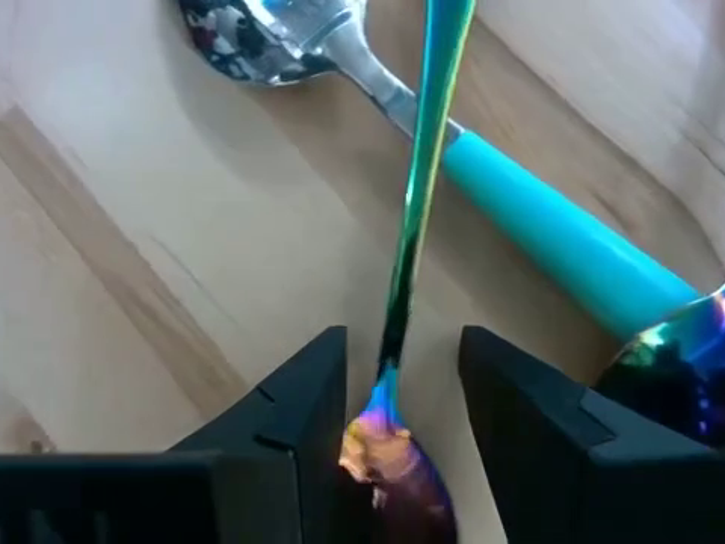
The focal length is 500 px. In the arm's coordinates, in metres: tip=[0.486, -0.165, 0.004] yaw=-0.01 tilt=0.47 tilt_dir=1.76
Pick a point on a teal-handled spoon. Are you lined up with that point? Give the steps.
Teal-handled spoon: pixel (538, 227)
Spot straight below the gripper: (418, 354)
Gap right in the image ≈ 0.025 m
Gap up in the image ≈ 0.026 m
Image right, in the arm's axes = (cos(yaw), sin(yaw)) = (cos(-0.01), sin(-0.01)) = (1.000, -0.010)
Image up, in the arm's axes = (-sin(yaw), cos(yaw)) = (0.010, 1.000)
Move = gap right * image right + gap up * image up = 0.025 * (1.000, -0.010) + 0.026 * (0.010, 1.000) = (0.025, 0.026) m
Target = tip + move = (0.486, -0.165) + (0.025, 0.026) = (0.511, -0.139) m
Distance to move = sqrt(0.025^2 + 0.026^2) = 0.036 m
Lined up (within 0.02 m)? 0.036 >= 0.02, so no
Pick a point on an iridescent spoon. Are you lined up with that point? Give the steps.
Iridescent spoon: pixel (408, 227)
Spot straight below the gripper: (418, 354)
Gap right in the image ≈ -0.001 m
Gap up in the image ≈ 0.027 m
Image right, in the arm's axes = (cos(yaw), sin(yaw)) = (cos(-0.01), sin(-0.01)) = (1.000, -0.010)
Image up, in the arm's axes = (-sin(yaw), cos(yaw)) = (0.010, 1.000)
Move = gap right * image right + gap up * image up = -0.001 * (1.000, -0.010) + 0.027 * (0.010, 1.000) = (-0.001, 0.027) m
Target = tip + move = (0.486, -0.165) + (-0.001, 0.027) = (0.485, -0.138) m
Distance to move = sqrt((-0.001)^2 + 0.027^2) = 0.027 m
Lined up (within 0.02 m)? 0.027 >= 0.02, so no
